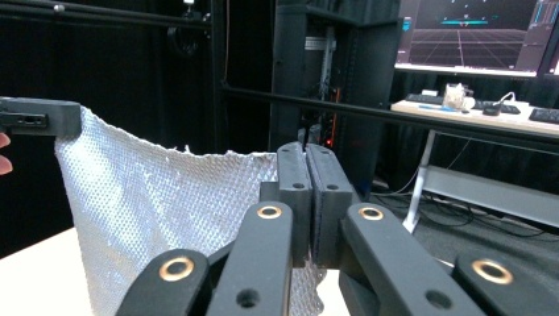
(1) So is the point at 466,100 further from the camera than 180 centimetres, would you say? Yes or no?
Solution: No
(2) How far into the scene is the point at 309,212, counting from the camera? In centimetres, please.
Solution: Roughly 8.2 centimetres
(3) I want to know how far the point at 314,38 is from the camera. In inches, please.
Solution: Roughly 73.5 inches
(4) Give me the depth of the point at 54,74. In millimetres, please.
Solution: Roughly 1086 millimetres
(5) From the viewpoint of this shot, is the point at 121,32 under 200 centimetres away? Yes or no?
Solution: Yes
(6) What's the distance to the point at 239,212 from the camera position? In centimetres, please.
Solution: Roughly 15.6 centimetres
